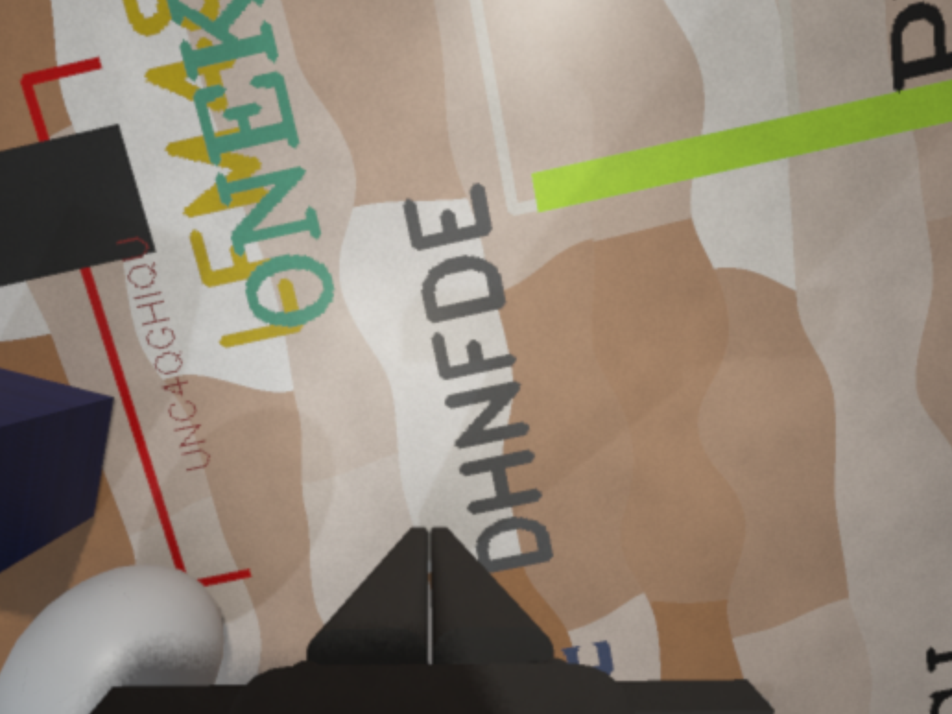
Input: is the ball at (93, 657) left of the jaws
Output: Yes.
